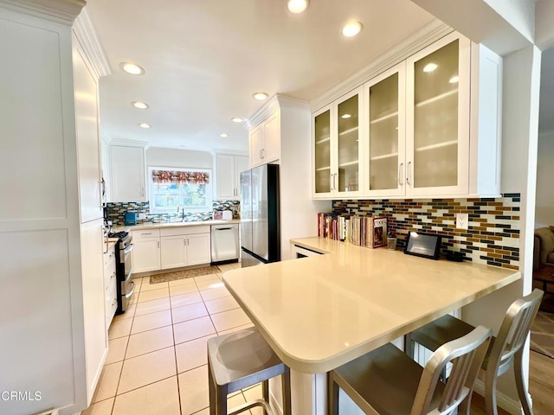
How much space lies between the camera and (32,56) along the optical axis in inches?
44.6

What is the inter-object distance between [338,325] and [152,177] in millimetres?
4693

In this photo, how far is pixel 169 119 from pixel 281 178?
5.91 ft

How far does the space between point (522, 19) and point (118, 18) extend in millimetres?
2167

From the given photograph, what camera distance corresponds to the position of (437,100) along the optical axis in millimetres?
1441

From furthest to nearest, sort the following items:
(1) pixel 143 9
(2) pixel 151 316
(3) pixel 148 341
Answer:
(2) pixel 151 316
(3) pixel 148 341
(1) pixel 143 9

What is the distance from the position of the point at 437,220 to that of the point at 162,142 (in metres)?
4.33

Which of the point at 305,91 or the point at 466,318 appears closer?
the point at 466,318

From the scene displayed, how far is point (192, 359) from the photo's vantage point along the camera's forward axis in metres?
1.88

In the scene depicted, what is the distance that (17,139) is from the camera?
112 centimetres

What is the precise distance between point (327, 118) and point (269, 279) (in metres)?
1.82

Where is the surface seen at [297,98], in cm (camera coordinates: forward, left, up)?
(241, -22, 116)

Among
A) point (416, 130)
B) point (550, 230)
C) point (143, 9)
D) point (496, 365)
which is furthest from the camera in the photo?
point (550, 230)

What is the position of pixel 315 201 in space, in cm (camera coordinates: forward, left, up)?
(269, -46, 7)

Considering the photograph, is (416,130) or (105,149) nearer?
(416,130)

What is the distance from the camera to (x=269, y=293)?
107 centimetres

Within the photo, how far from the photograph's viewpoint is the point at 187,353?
195 centimetres

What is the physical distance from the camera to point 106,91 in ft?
7.22

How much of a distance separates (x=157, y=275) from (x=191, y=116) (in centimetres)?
277

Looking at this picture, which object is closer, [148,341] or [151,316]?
[148,341]

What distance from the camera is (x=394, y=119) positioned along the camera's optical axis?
5.59 feet

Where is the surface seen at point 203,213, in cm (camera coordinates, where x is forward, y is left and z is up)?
(497, 160, -12)

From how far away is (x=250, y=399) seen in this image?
1517 mm
